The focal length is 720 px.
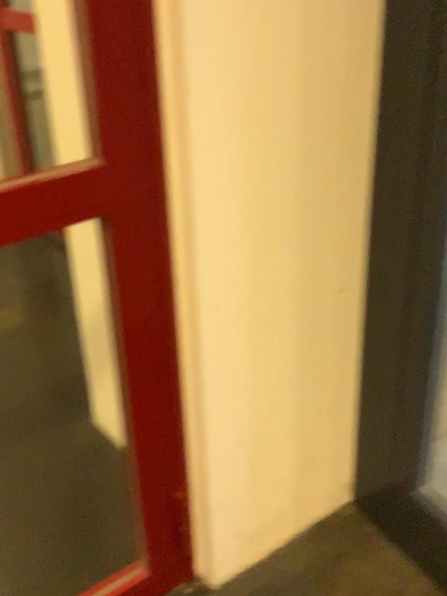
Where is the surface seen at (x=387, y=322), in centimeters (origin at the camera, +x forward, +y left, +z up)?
(167, -37, -5)

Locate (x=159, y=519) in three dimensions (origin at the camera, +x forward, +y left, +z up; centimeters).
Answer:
(168, 15, -51)

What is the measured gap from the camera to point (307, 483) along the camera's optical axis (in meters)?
1.90

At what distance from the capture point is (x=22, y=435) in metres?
2.32

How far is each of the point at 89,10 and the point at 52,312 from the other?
6.52ft

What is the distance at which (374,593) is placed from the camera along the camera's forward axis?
177 cm

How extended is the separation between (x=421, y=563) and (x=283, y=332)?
0.68m

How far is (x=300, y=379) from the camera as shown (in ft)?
5.50

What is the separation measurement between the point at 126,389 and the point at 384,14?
0.88 meters

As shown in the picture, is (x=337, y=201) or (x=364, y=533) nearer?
(x=337, y=201)

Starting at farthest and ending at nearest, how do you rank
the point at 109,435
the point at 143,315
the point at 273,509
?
the point at 109,435 > the point at 273,509 > the point at 143,315

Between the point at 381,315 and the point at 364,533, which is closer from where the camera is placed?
the point at 381,315

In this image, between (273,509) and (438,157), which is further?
(273,509)

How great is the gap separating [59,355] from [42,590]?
108 centimetres

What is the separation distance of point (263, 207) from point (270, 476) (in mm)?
687

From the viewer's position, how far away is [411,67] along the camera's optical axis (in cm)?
134

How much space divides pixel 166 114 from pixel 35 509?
1292 millimetres

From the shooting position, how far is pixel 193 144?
4.26 ft

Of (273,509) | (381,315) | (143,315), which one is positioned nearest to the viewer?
(143,315)

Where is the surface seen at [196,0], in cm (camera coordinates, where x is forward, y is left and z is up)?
(119, 4, 50)

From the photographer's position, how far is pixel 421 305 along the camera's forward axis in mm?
1668

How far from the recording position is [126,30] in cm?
118

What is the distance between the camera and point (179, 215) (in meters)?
1.33
